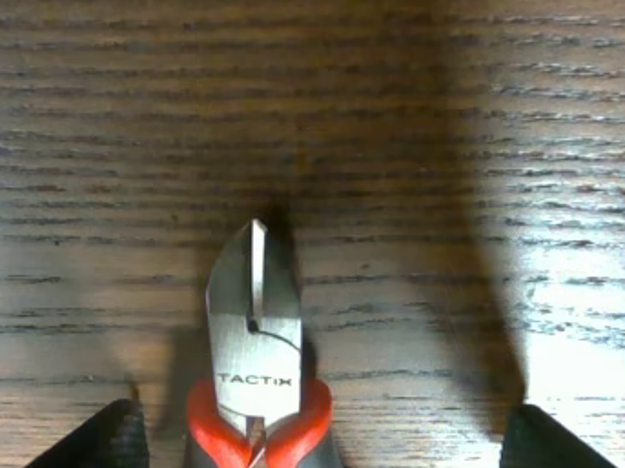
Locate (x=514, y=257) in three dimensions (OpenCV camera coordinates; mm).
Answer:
(29, 3, 84)

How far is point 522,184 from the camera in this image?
0.258 feet

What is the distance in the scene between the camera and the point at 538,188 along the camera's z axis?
79 mm

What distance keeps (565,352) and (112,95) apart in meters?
0.076

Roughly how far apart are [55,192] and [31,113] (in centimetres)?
1.1

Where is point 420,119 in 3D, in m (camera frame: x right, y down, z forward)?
(0.014, -0.015, 0.075)

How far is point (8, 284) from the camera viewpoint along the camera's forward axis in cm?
8.9

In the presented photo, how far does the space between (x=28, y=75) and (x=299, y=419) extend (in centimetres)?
5.9

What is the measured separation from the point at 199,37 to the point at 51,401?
0.066 metres

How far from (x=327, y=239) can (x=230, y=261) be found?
1.5 centimetres

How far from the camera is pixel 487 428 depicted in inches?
3.95

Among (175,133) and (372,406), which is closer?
(175,133)

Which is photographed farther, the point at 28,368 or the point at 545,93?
the point at 28,368

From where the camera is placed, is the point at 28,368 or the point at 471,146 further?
the point at 28,368

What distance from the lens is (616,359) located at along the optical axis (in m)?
0.093

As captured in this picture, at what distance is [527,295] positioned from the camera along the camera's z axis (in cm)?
8.7

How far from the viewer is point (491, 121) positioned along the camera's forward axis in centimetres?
7.4

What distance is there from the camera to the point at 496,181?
0.257 feet

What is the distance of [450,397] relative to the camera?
3.82 inches

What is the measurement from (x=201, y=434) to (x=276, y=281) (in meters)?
0.027

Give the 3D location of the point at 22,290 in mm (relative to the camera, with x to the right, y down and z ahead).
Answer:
(-43, 8, 89)
